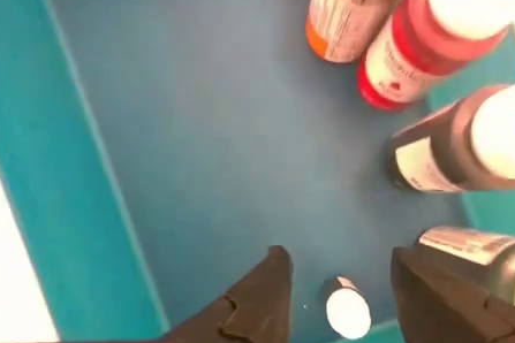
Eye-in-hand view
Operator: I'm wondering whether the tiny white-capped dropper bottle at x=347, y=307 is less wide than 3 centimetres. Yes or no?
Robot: Yes
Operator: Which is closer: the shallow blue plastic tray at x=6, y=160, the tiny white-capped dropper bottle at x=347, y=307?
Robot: shallow blue plastic tray
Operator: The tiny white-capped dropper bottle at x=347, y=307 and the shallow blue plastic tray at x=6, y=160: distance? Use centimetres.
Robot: 13.5
